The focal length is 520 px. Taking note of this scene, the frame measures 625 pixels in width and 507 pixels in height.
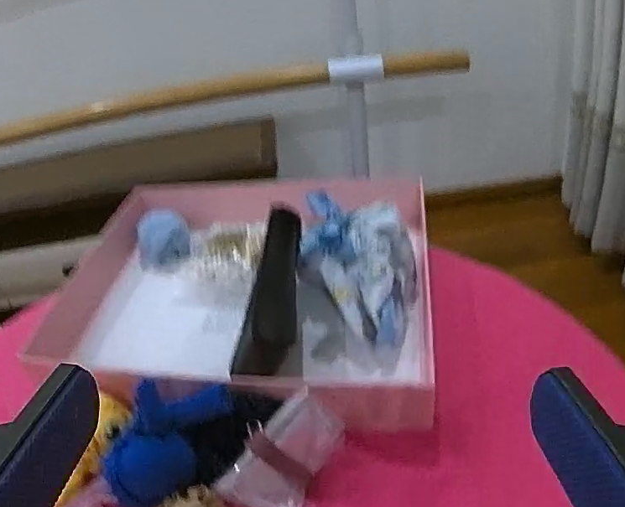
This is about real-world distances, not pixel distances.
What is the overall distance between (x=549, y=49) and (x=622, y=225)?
20.13 inches

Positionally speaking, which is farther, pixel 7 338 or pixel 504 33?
pixel 504 33

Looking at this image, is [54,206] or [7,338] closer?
[7,338]

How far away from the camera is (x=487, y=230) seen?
1439 mm

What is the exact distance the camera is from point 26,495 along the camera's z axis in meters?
0.070

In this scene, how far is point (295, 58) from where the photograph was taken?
1201 mm

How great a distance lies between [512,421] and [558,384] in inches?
7.33

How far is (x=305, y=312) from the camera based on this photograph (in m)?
0.344

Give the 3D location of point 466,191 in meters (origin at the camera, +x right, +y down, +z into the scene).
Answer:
(0.452, -0.180, 1.475)

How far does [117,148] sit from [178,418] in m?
1.197

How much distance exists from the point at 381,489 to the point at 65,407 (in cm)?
19.2

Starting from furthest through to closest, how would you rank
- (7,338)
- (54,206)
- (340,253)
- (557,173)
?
(557,173) > (54,206) > (7,338) > (340,253)

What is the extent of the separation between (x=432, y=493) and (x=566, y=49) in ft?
4.474

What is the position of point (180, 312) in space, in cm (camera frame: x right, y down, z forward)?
(-9.4, 4.3, 36.3)

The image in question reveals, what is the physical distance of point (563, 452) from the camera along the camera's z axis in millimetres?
88

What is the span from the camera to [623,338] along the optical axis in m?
1.043

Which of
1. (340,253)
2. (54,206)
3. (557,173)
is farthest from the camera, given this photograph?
(557,173)

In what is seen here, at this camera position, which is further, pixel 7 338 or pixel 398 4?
pixel 398 4

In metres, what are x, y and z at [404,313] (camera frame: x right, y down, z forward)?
(0.058, 0.038, 0.321)

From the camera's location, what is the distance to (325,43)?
1.187m

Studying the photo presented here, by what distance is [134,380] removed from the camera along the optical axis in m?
0.270

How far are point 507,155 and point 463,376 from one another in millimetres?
1281

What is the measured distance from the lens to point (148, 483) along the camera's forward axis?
0.756 feet
